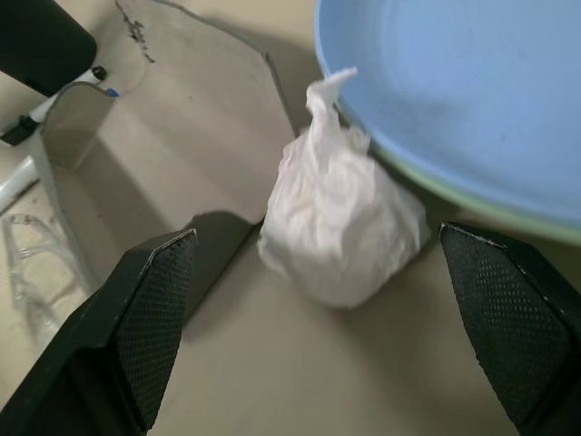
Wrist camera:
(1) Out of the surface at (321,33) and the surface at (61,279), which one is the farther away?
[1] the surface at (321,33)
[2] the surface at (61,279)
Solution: [2] the surface at (61,279)
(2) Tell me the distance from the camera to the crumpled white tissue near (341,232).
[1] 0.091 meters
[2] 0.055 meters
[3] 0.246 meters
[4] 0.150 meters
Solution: [1] 0.091 meters
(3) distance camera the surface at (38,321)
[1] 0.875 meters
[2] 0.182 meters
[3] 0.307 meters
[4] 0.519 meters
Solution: [2] 0.182 meters
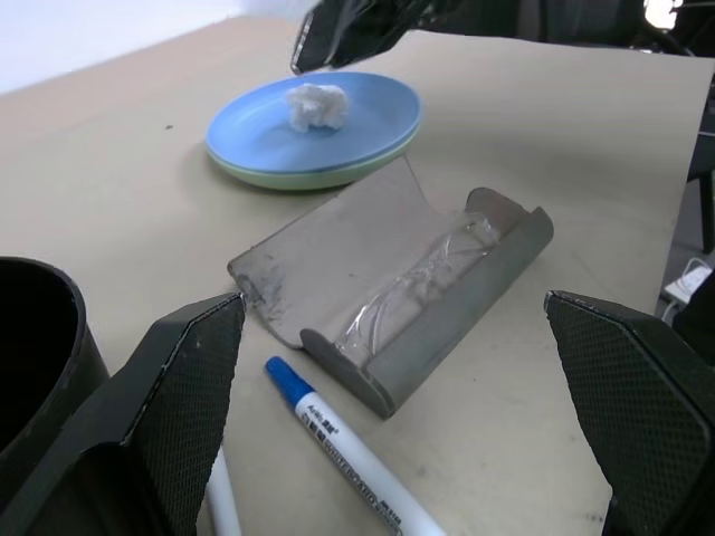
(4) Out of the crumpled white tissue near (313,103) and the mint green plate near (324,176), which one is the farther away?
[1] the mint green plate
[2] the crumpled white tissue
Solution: [2] the crumpled white tissue
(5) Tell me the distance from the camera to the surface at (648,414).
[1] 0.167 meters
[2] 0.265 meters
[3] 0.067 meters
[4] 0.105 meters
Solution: [3] 0.067 meters
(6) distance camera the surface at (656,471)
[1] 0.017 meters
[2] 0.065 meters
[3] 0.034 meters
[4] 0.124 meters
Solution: [2] 0.065 meters
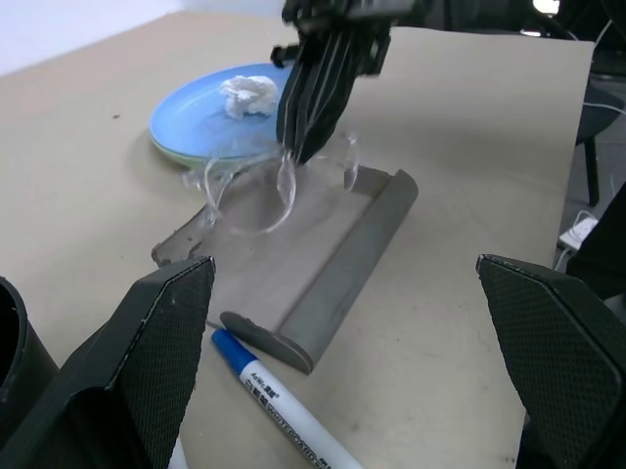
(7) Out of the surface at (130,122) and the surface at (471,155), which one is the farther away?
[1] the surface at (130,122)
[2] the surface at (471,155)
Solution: [1] the surface at (130,122)
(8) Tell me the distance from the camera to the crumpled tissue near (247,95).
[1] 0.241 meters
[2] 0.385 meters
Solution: [2] 0.385 meters
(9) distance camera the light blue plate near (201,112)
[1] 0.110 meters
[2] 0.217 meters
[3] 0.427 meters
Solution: [3] 0.427 meters
